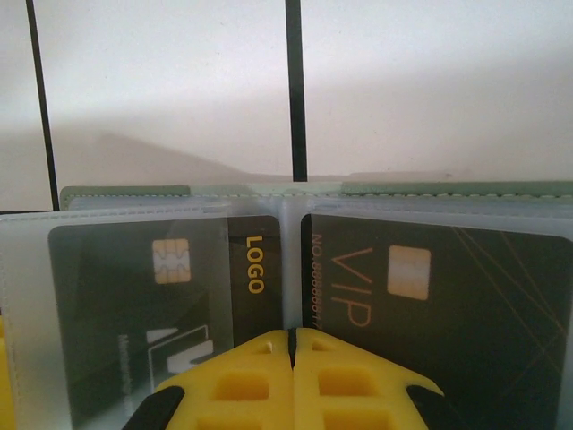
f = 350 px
Q1. Estimate depth: the point at column 122, row 223.
A) 0.172m
B) 0.081m
A1. B) 0.081m

Q2. How far is the point at column 185, row 50 located from the point at column 17, row 198?
A) 0.207m
B) 0.022m
C) 0.047m
D) 0.099m
A2. D) 0.099m

Q3. how far between the point at column 122, row 223 and the point at column 256, row 236
A) 0.031m
B) 0.105m
C) 0.070m
D) 0.047m
A3. A) 0.031m

Q4. The point at column 294, row 130 or the point at column 72, row 185, which one's closer?
A) the point at column 72, row 185
B) the point at column 294, row 130
A4. B) the point at column 294, row 130

Q5. i need the depth for the point at column 185, row 50
A) 0.189m
B) 0.099m
A5. B) 0.099m

Q6. Which is farther away in this picture, the point at column 256, row 236 or the point at column 17, row 198?
A) the point at column 17, row 198
B) the point at column 256, row 236
A6. A) the point at column 17, row 198

Q7. What's the z-distance of the point at column 491, row 30 from the camera?
A) 0.069m
B) 0.135m
A7. A) 0.069m

Q8. In the actual world, the point at column 294, row 130 is how far from the point at column 72, row 185?
A) 0.169m
B) 0.324m
C) 0.088m
A8. C) 0.088m

